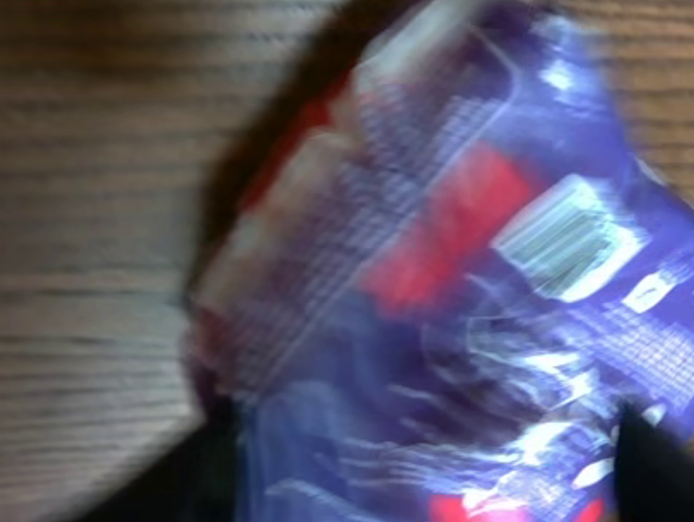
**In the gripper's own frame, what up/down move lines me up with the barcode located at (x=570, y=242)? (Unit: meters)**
up by 0.026

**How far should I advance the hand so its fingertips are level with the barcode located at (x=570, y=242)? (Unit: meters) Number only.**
0.019

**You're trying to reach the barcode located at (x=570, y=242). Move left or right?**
right

